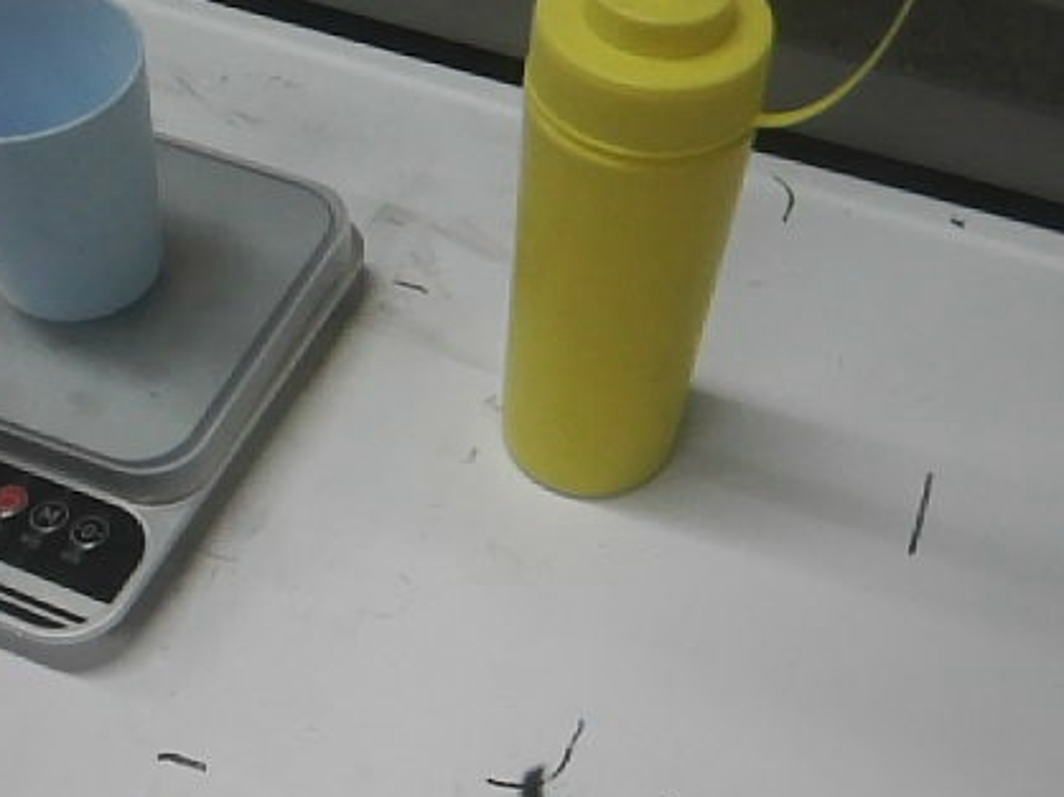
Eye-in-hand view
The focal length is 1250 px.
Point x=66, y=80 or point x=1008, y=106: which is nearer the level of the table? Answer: Point x=1008, y=106
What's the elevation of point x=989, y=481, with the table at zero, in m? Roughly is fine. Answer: Approx. 0.00 metres
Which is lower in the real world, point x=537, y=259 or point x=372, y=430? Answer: Point x=372, y=430
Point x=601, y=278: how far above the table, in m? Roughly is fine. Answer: Approx. 0.10 metres
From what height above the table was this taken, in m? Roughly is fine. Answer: Approx. 0.35 metres
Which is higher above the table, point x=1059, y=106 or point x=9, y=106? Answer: Point x=9, y=106
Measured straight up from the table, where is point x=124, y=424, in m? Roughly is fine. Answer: Approx. 0.04 metres
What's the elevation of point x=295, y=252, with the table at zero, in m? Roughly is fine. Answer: Approx. 0.04 metres
